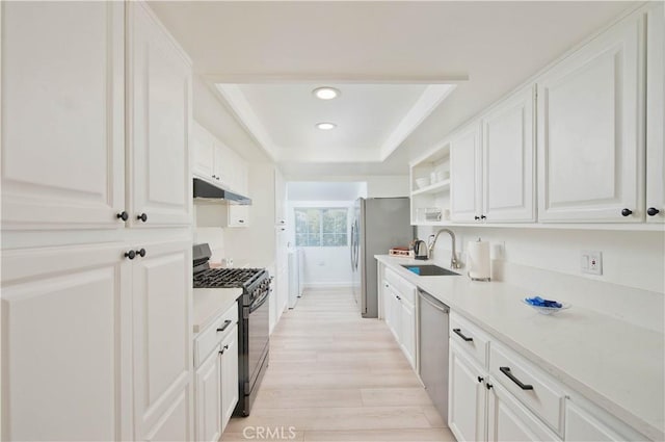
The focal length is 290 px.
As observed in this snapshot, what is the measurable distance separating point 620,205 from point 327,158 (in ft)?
9.56

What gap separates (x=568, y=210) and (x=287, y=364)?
2502mm

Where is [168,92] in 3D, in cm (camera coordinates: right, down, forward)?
(-63, -50, 111)

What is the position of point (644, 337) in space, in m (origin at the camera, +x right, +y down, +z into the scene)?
(1.24, 0.46, 1.14)

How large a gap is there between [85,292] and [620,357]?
1652 mm

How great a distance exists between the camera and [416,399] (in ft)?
7.13

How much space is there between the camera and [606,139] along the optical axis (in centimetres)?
115

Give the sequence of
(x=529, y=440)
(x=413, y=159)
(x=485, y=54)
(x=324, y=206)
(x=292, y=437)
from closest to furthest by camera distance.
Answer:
(x=529, y=440), (x=485, y=54), (x=292, y=437), (x=413, y=159), (x=324, y=206)

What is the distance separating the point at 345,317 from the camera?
409 centimetres

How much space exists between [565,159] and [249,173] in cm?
326

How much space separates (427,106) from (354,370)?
2314mm

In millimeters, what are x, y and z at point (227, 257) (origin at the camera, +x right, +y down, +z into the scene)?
(-1345, 464, 3646)

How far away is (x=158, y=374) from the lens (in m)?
1.02

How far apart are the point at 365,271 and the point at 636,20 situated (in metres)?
3.45

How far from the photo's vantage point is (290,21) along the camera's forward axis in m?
1.14

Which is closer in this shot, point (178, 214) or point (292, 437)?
point (178, 214)

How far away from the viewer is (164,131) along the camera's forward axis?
1.07 metres

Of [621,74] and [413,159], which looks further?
[413,159]

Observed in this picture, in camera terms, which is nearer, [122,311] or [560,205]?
[122,311]

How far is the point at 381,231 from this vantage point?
412 cm

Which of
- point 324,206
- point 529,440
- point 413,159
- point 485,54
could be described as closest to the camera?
point 529,440

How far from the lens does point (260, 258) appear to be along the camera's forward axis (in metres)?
3.66

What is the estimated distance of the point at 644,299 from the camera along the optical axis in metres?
1.24
